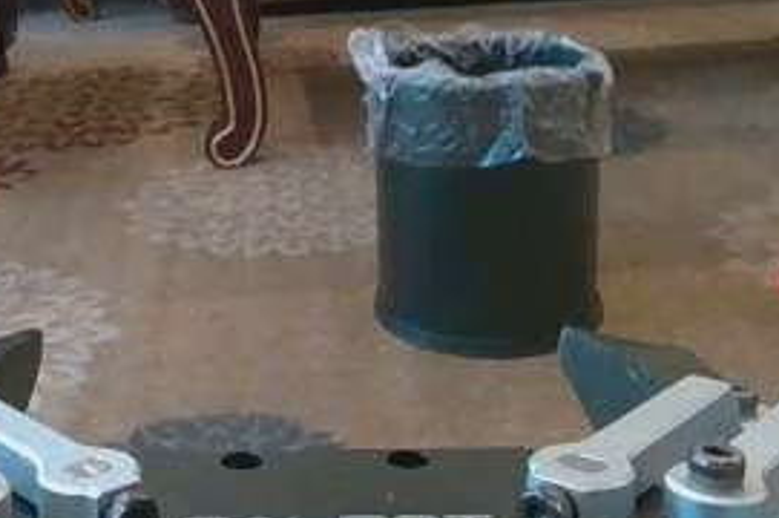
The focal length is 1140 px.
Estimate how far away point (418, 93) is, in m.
1.027
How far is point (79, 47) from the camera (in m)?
2.617
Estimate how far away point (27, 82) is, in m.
2.314
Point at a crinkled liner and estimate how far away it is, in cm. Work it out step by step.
Pixel: (461, 99)
Edges: (366, 97), (610, 97)
Size in pixels = 610 - 366 = 244 px
True size ~ 22.3 cm
Depth = focal length * true size / size in pixels = 1140 * 22.3 / 244 = 104.2 cm
